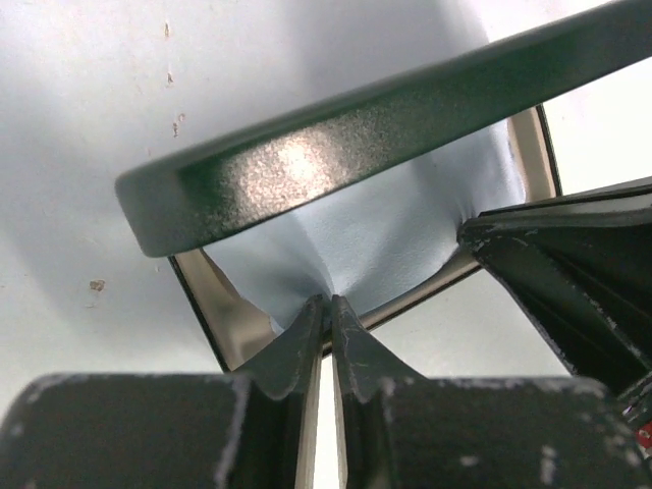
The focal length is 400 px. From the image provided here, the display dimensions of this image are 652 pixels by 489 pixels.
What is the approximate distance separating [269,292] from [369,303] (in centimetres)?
4.3

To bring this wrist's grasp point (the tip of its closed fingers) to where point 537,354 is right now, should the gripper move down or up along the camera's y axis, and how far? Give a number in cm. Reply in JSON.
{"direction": "down", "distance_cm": 3.7}

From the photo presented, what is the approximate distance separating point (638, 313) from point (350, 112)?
106mm

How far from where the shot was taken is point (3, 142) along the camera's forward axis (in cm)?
11.5

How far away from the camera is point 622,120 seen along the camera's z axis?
0.211 m

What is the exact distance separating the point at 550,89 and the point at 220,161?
0.228ft

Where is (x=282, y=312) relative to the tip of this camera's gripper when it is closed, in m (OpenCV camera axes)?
(-0.016, 0.007, 0.000)

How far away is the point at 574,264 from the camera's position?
12.7 centimetres

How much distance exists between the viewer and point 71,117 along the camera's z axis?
0.396 feet

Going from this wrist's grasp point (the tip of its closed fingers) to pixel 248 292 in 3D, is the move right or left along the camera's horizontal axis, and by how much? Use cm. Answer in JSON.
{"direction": "left", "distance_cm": 2.8}

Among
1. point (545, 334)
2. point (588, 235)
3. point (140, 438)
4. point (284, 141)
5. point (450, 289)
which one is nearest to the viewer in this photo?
point (140, 438)

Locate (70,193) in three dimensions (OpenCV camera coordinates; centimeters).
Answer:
(-8.1, -1.7, 12.3)

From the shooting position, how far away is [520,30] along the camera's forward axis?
7.08 inches

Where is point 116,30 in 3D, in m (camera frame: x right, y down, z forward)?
(-0.066, -0.068, 0.123)

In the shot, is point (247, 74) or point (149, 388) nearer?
point (149, 388)

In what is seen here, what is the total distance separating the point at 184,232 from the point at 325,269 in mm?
97

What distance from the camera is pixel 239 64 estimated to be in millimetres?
137

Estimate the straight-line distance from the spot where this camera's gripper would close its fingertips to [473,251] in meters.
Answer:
0.064

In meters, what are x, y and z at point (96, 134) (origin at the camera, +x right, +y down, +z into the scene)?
(-0.073, -0.035, 0.124)

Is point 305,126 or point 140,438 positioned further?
point 305,126

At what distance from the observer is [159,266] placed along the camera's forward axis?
0.135 metres

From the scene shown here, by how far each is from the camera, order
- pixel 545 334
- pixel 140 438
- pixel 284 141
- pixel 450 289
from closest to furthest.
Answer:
1. pixel 140 438
2. pixel 284 141
3. pixel 545 334
4. pixel 450 289

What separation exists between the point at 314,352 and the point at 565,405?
6.3 cm

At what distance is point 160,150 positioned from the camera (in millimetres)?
131

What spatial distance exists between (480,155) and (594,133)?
0.255 feet

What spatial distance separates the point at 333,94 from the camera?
15.0 centimetres
